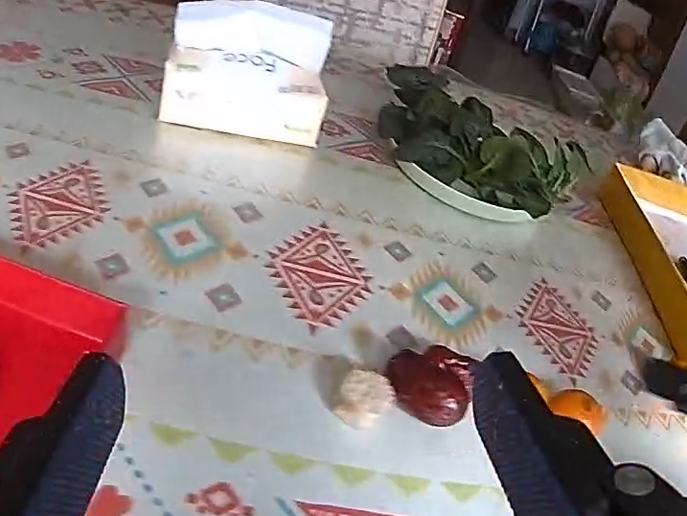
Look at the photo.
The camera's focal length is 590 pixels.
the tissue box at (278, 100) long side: 0.14 m
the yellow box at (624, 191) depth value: 0.54 m
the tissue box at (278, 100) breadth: 0.07 m
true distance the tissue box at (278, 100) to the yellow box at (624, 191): 0.36 m
